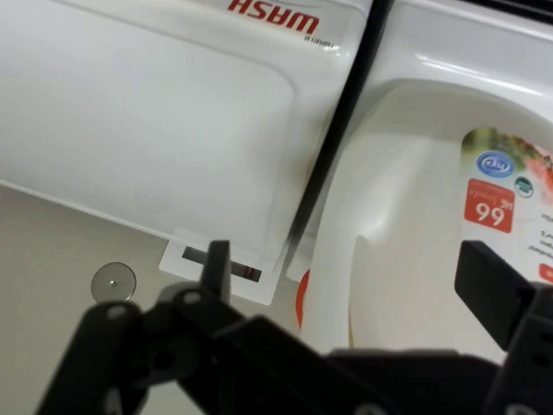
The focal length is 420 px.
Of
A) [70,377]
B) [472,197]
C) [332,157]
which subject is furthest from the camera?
[332,157]

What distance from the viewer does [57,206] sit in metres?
1.034

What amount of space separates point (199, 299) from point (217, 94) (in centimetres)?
27.7

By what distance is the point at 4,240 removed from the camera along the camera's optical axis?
1.011m

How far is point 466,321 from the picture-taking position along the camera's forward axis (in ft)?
0.922

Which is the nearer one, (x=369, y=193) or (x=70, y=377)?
(x=70, y=377)

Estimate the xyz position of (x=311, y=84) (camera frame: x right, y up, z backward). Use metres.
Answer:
(0.025, 0.090, -0.312)

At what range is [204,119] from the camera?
1.342 feet

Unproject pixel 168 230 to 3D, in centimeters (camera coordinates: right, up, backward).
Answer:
(-22.7, -4.9, -88.1)

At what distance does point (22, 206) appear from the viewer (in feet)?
3.384

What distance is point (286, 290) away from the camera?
101.7 cm

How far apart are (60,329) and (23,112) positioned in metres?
0.632

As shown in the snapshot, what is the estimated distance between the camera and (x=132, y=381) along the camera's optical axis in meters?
0.109

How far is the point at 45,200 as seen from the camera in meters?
1.034

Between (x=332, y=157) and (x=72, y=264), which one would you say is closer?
(x=332, y=157)

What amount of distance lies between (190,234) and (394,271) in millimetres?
609

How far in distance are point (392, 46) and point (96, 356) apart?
0.267 metres

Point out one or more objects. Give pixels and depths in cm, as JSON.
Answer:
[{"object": "moulded white handle", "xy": [327, 310], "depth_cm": 30.2}]
